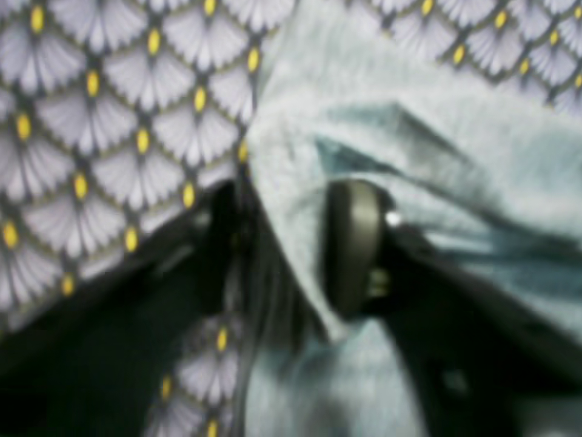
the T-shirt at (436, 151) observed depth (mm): 136
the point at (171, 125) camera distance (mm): 124
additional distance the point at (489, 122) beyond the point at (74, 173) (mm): 24
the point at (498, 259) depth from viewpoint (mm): 146
